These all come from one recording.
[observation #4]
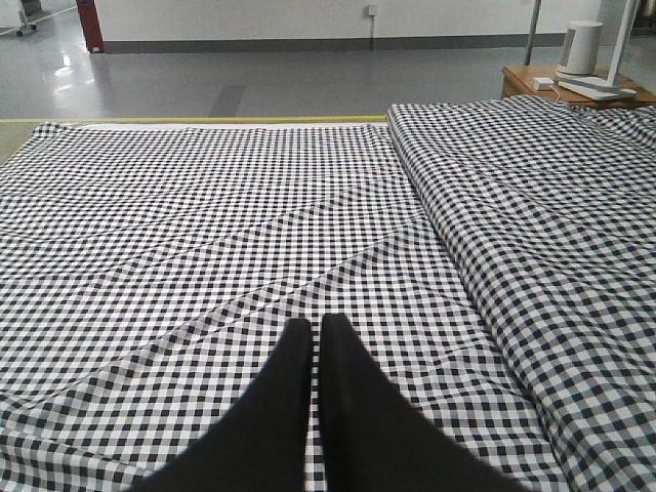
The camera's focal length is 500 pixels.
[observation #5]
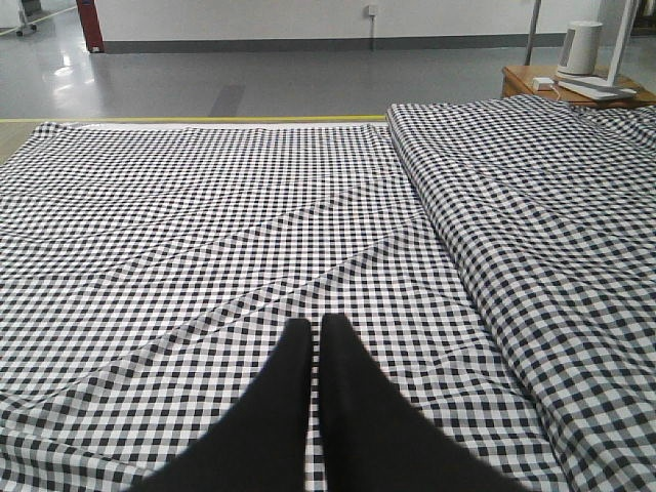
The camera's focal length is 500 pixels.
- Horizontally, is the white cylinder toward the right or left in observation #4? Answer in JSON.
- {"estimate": "right"}
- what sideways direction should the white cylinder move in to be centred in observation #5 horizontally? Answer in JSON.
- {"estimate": "left"}
